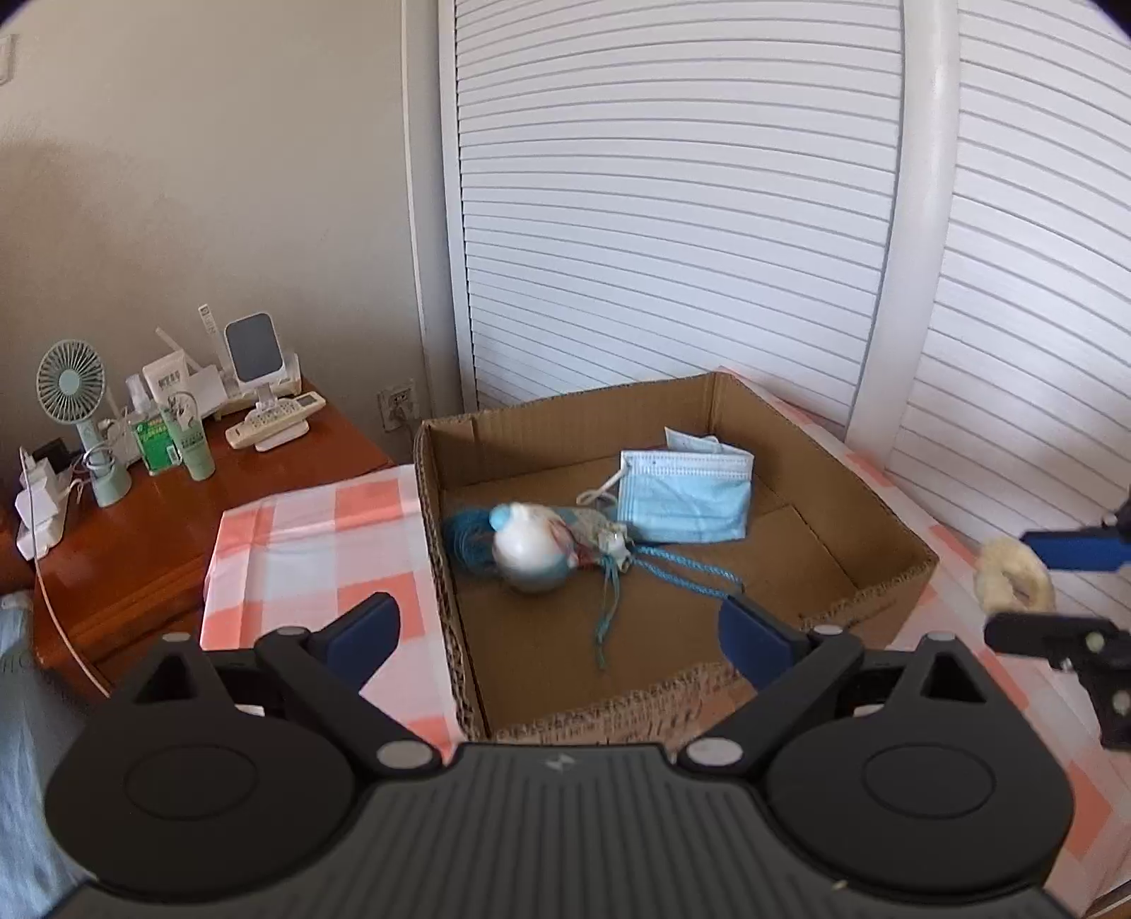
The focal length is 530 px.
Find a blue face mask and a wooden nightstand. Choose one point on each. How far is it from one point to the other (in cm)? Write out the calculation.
Blue face mask: pixel (685, 493), depth ≈ 33.4 cm
Wooden nightstand: pixel (124, 579), depth ≈ 39.4 cm
Offset across the image ≈ 53.5 cm
Depth offset = 39.4 − 33.4 = 6.0 cm
Straight-line distance = √(offset across the image² + depth offset²) = √(53.5² + 6.0²) = 53.8 cm
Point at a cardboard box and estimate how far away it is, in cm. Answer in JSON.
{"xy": [822, 553], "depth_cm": 32.5}
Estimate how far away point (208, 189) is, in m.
0.580
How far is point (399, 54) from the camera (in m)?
0.664
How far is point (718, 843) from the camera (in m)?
0.044
